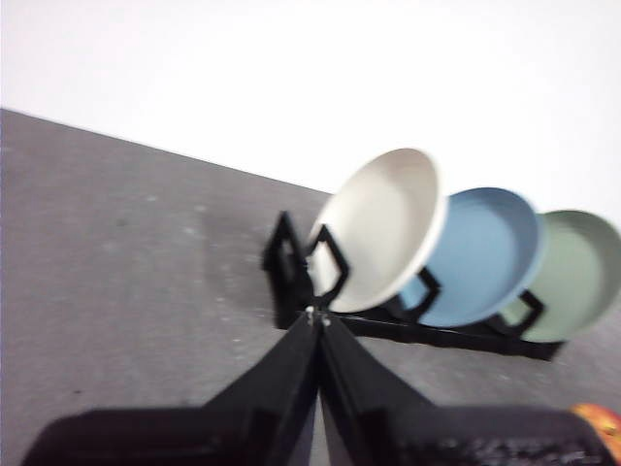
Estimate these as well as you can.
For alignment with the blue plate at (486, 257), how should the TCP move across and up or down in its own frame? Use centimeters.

20.1 centimetres right, 13.9 centimetres down

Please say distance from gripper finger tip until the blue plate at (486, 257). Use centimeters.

About 44.2 centimetres

